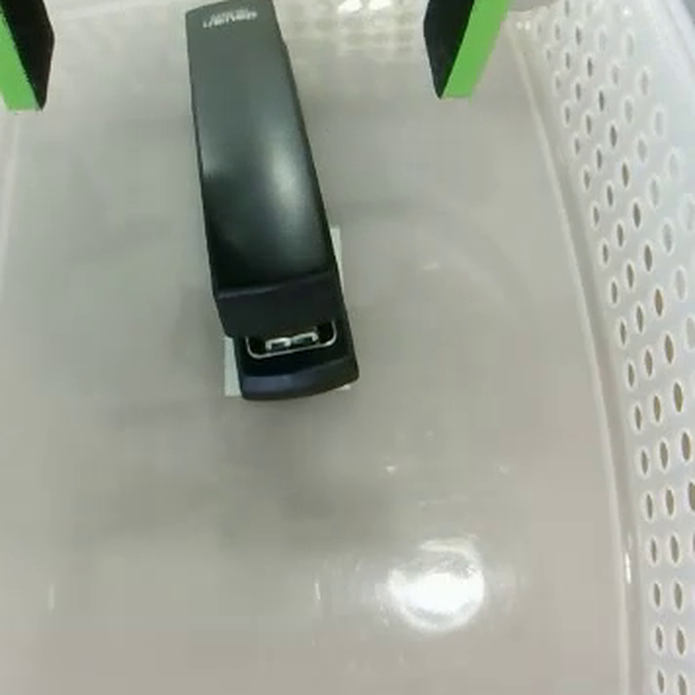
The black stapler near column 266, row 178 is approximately 2.7 cm in width.
